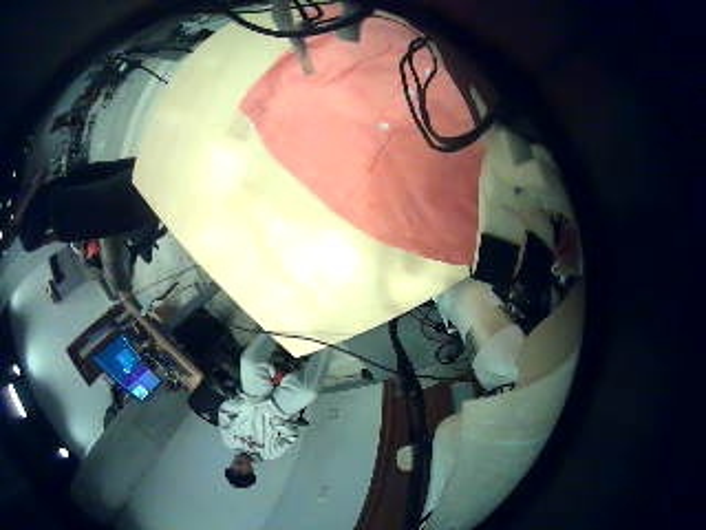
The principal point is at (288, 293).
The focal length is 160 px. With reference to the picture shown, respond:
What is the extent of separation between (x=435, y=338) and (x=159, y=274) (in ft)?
9.225

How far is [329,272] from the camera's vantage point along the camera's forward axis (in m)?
0.285

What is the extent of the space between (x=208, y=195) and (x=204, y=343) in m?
1.933

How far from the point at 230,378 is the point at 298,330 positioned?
5.991 ft

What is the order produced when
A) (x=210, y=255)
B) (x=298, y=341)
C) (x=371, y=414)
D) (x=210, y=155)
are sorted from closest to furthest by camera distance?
(x=210, y=155)
(x=210, y=255)
(x=298, y=341)
(x=371, y=414)

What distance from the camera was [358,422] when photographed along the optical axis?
3.940 ft

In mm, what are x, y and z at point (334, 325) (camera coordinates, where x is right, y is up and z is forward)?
(99, -69, 347)

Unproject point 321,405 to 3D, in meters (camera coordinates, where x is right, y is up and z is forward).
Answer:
(0.388, -1.324, 1.710)

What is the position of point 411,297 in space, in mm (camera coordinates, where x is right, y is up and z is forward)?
(218, -5, 250)

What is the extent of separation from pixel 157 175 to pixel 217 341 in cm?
193.4

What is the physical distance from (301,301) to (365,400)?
164.7 cm

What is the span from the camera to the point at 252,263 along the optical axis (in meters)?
0.337

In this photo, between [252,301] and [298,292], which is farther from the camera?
[252,301]

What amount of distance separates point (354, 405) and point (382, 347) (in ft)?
4.307

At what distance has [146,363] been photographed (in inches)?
52.68

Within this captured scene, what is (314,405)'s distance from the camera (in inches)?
69.53

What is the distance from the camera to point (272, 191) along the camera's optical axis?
0.242 metres

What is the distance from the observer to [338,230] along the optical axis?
0.242 metres

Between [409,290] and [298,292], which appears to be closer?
[409,290]

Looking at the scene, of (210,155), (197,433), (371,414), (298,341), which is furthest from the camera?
(197,433)

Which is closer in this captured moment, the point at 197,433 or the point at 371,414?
the point at 371,414

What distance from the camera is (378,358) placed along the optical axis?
22.91 inches

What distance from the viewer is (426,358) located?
514mm
